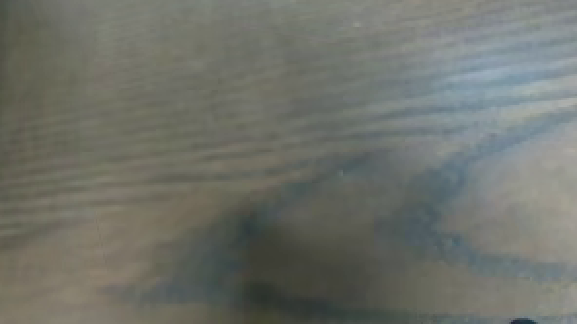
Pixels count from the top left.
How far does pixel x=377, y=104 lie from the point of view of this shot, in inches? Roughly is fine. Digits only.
11
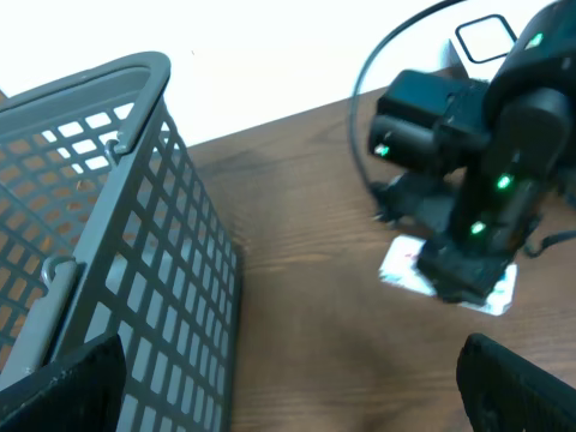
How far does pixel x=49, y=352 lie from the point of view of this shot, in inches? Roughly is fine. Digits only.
7
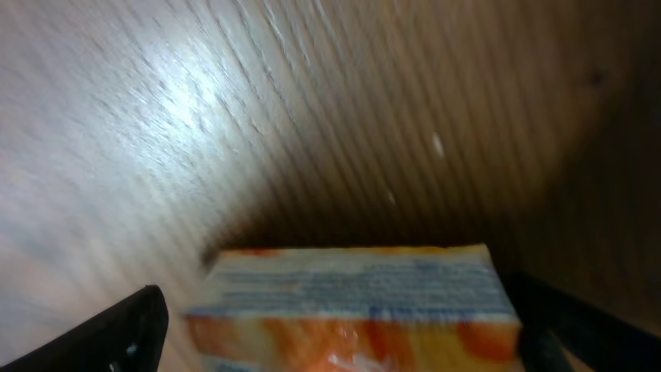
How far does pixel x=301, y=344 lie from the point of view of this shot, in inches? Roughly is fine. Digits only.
3
